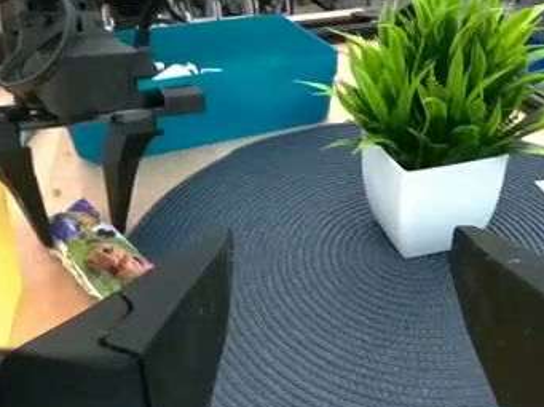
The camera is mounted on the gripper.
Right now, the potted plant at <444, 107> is 16.7 centimetres from the gripper tips.
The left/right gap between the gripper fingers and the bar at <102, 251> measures 12.5 centimetres to the left.
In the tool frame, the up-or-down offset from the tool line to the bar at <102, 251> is 10.4 centimetres down.
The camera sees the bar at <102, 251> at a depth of 30.7 centimetres.
